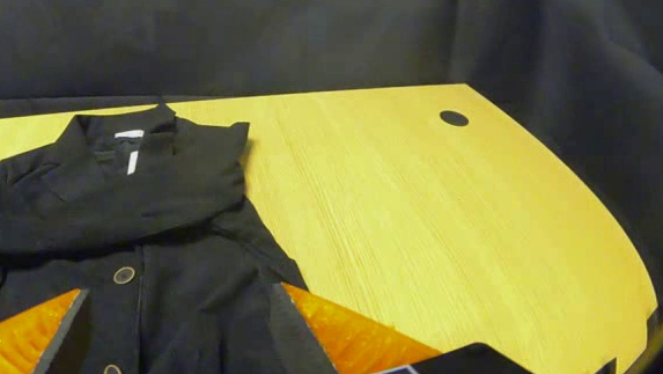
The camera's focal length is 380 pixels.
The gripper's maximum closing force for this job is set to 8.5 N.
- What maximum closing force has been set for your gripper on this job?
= The maximum closing force is set to 8.5 N.
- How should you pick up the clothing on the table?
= Pinch the fabric gently and lift it slowly so that it doesn't snag or pull on the buttons.
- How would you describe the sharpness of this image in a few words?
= Slightly soft, but clear enough
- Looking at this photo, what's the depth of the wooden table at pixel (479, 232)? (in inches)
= 15.7
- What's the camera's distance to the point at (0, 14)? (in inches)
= 19.1
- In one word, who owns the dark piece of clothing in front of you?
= Unknown
